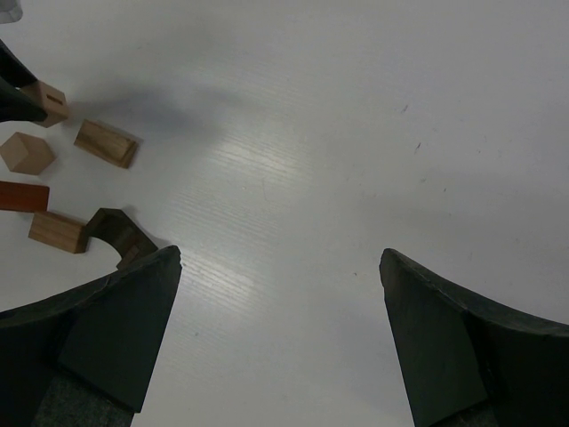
**Question:** Left/right offset of the arch at (116,231) with respect to the end effector, in centimetres?
**Answer:** left: 16.4 centimetres

**Question:** Tell me whether the held cube at (46,100) is left or right of the end effector.
**Answer:** left

**Question:** What is the depth gap between the gripper fingertips and the held cube at (46,100), along the approach direction only, in centimetres?
**Answer:** around 21.0 centimetres

**Question:** How far forward along the gripper's axis does the arch at (116,231) sit relative to the gripper's fingertips, in centimetres?
**Answer:** around 11.6 centimetres

